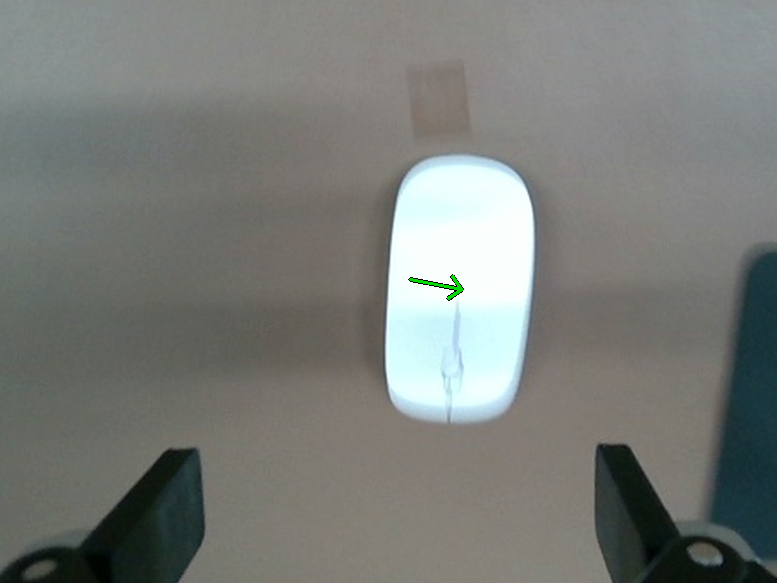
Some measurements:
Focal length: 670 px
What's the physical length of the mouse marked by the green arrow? 117 millimeters.
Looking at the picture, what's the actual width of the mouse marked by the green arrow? 61 millimeters.
